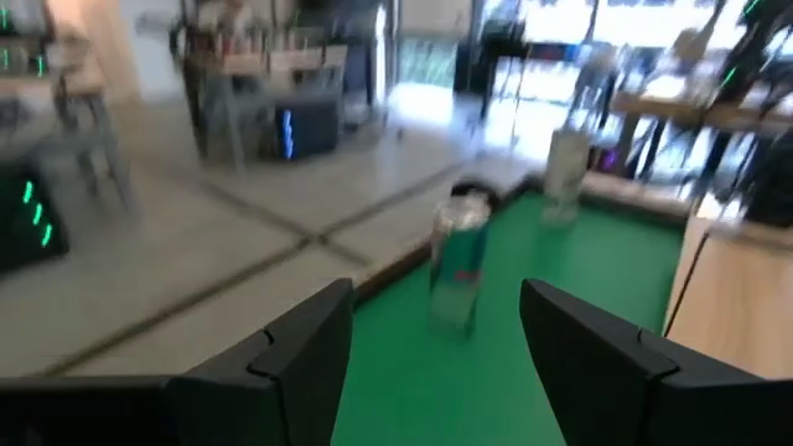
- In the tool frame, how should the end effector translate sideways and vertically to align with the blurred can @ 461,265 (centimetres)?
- Right by 4.6 centimeters, down by 10.7 centimeters
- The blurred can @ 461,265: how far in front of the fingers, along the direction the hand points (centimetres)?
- 24.5 centimeters
